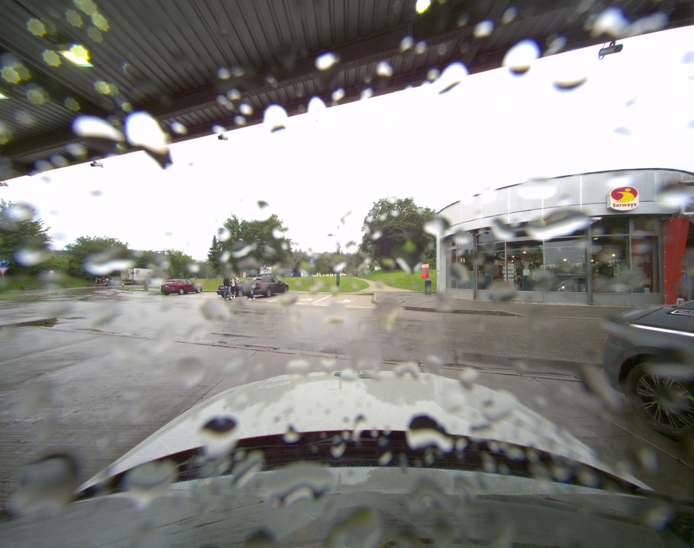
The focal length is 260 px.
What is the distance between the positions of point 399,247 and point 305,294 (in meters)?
32.8

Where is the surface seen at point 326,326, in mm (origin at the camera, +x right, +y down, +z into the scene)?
(-771, 1610, 7913)

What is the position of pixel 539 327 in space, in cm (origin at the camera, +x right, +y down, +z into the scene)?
(531, 152, 733)

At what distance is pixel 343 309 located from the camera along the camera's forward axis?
11.5 meters

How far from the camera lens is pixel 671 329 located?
2387 mm

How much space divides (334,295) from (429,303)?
9231 mm

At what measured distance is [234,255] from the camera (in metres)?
51.5

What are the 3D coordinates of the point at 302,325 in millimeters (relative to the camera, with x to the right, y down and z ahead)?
(-1515, 1604, 7944)

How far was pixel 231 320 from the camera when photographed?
30.9 ft

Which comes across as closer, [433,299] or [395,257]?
[433,299]

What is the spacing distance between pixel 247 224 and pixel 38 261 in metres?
33.5

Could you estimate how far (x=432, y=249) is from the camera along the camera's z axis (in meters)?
40.7

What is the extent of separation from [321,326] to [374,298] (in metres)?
7.69

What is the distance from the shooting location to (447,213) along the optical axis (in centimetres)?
1564

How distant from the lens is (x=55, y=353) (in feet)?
17.3

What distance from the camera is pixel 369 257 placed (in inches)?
2241

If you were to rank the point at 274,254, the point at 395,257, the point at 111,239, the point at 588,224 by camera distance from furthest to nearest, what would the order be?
the point at 111,239 → the point at 274,254 → the point at 395,257 → the point at 588,224

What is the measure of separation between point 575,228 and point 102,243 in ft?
257

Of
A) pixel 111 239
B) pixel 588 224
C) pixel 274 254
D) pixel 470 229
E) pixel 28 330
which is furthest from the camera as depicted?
pixel 111 239

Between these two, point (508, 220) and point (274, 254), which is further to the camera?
point (274, 254)

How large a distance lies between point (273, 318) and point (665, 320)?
9.13 m

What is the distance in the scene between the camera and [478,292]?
13.8 meters

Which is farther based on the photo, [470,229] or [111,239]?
[111,239]
